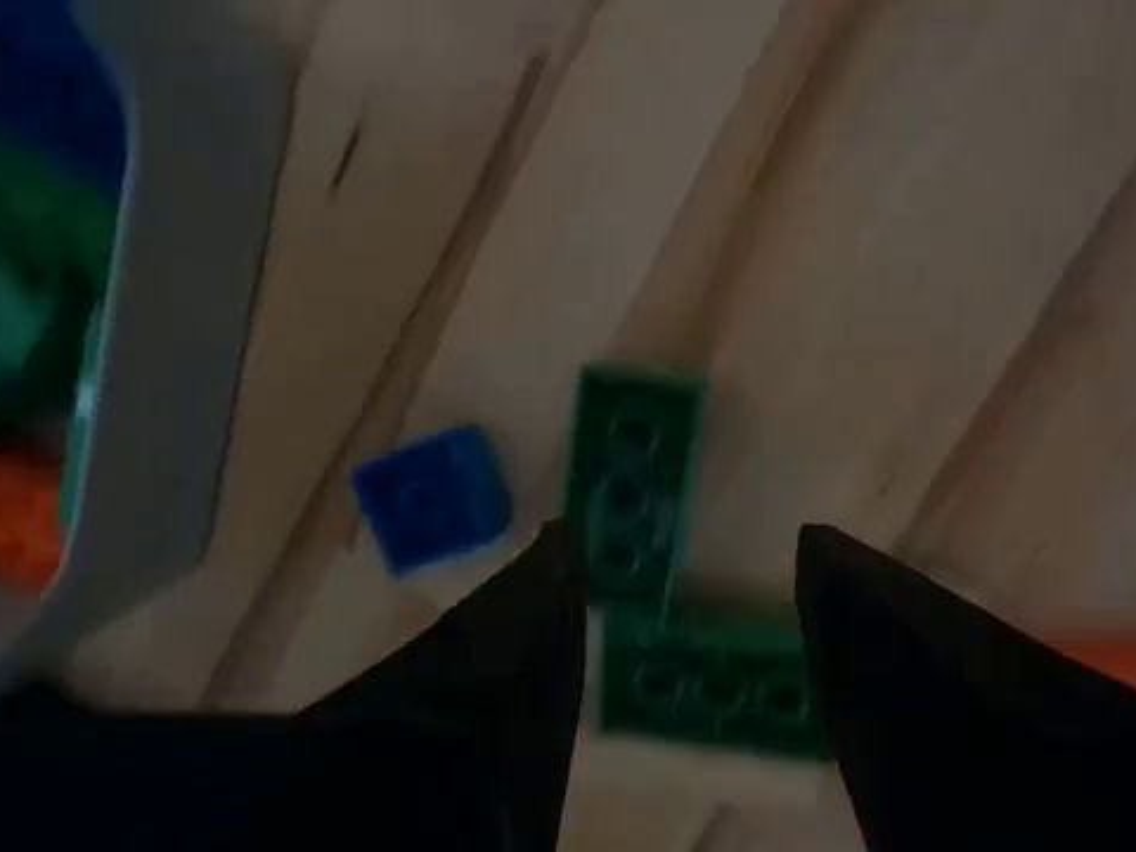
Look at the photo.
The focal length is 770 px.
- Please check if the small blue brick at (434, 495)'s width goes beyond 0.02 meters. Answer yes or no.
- Yes.
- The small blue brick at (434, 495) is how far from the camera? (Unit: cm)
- 19.9 centimeters.
